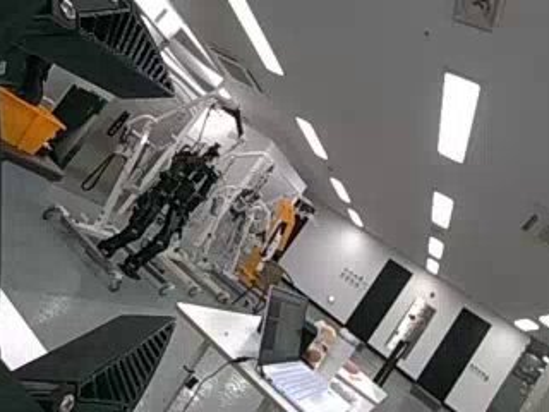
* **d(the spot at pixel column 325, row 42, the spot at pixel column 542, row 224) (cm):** 280
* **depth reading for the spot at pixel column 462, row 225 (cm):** 499
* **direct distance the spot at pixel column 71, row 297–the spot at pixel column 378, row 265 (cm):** 664
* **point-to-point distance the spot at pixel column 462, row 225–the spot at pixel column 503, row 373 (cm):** 481
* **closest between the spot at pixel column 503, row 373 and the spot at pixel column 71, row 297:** spot at pixel column 71, row 297
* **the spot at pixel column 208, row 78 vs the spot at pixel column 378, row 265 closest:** spot at pixel column 208, row 78
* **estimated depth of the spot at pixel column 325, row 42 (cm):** 339
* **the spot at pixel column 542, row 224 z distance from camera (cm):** 346
